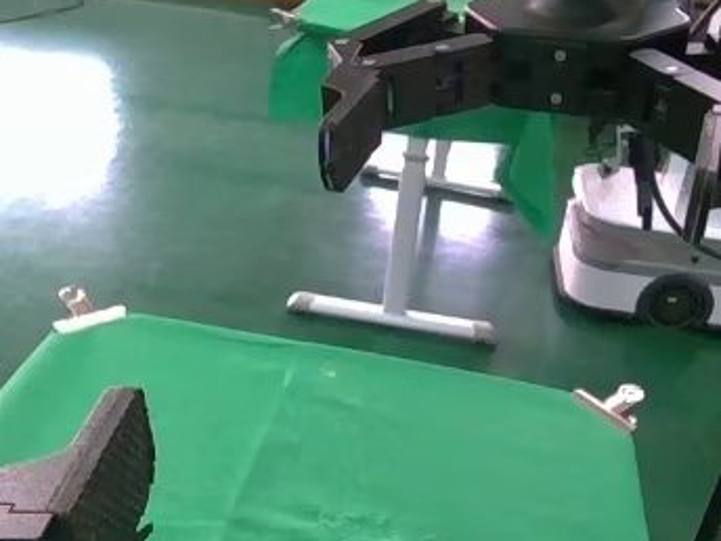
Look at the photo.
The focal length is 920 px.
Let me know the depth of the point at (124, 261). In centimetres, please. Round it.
244 cm or so.
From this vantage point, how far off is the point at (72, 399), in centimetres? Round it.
It's 86 cm away.
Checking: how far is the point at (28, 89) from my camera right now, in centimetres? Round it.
It's roughly 356 cm from the lens.
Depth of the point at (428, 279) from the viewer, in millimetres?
The point at (428, 279) sits about 2604 mm away.
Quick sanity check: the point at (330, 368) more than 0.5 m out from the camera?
Yes
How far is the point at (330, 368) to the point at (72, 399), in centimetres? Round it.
roughly 25 cm
